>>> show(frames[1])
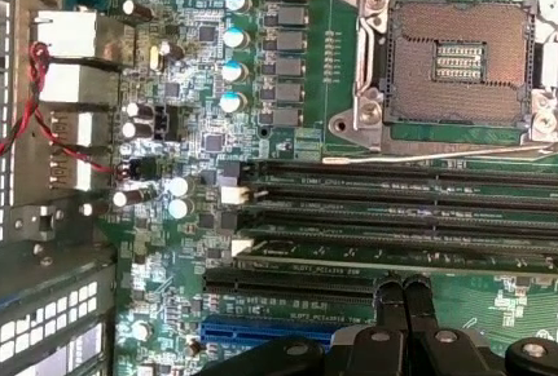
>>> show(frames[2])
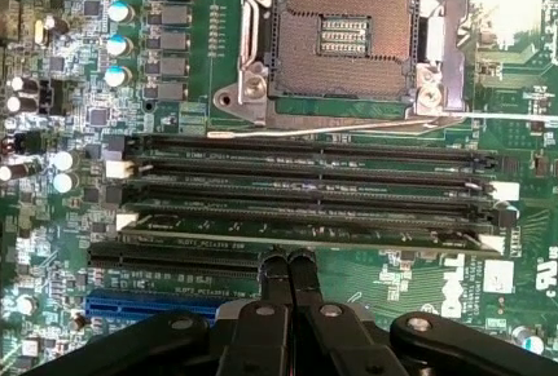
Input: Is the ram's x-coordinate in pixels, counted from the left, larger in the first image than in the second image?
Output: yes
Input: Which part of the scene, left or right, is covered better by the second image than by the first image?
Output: right
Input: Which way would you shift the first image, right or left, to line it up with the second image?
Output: left
